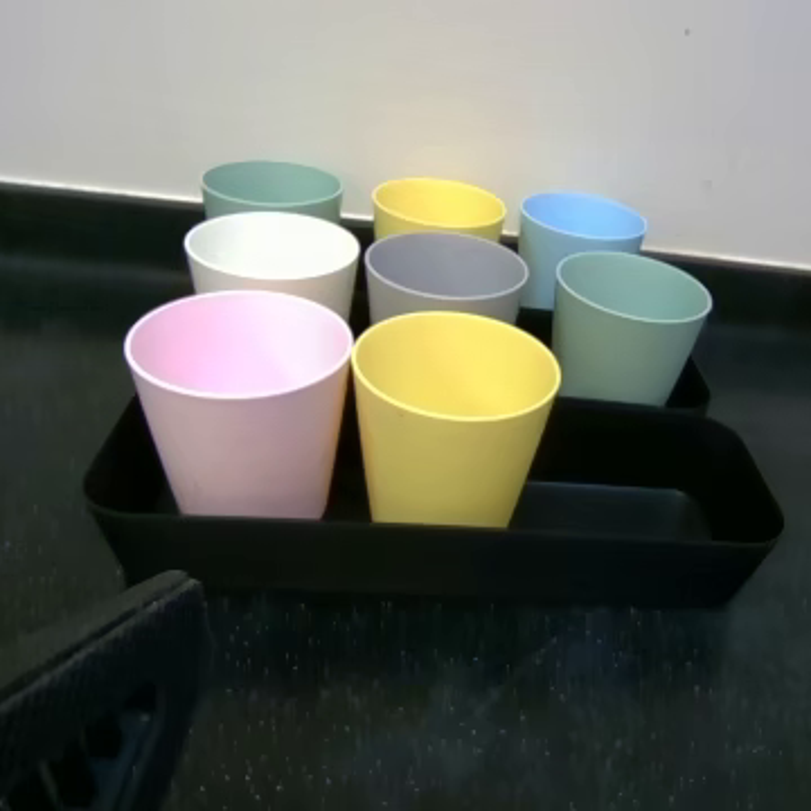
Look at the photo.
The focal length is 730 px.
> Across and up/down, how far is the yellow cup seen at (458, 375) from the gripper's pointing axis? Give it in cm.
3.6 centimeters to the left, then 4.6 centimeters down
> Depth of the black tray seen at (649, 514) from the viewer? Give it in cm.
approx. 33.4 centimeters
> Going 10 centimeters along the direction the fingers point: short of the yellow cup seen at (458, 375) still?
yes
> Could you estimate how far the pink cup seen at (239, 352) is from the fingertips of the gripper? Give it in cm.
approx. 22.1 centimeters
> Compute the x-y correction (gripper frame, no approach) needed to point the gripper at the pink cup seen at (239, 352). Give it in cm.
11.9 centimeters to the left, then 3.3 centimeters down
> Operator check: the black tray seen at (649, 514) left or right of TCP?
right
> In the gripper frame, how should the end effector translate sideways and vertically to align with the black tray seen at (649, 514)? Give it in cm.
4.8 centimeters to the right, then 11.9 centimeters down
